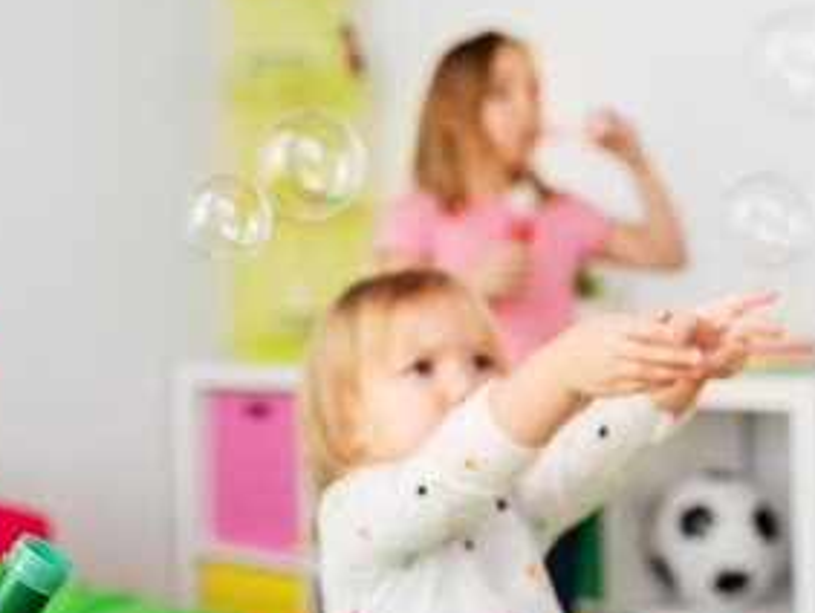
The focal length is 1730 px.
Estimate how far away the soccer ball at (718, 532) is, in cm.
280.5
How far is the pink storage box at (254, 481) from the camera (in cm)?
354.3
